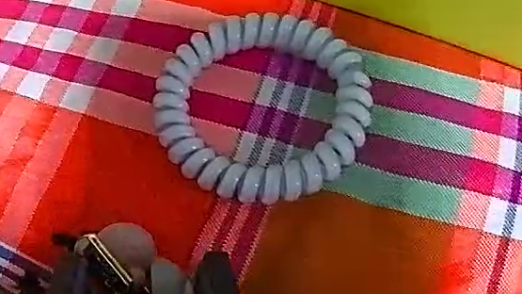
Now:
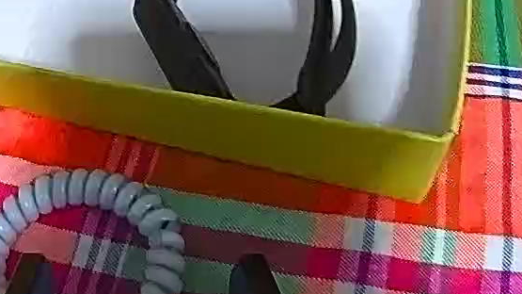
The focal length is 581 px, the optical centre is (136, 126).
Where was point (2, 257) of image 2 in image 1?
[186, 88]
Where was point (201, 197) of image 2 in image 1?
[379, 55]
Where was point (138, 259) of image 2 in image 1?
[324, 101]
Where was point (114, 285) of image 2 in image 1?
[298, 124]
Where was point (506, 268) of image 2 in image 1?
out of view
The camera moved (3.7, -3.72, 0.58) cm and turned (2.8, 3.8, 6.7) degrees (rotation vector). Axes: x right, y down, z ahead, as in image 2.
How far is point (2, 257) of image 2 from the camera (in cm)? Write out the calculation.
In image 1: (186, 88)
Lens distortion: too large to triangulate
Estimated depth ~ 14.5 cm
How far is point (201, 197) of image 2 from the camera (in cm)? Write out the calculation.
In image 1: (379, 55)
Lens distortion: too large to triangulate
Estimated depth ~ 14.6 cm
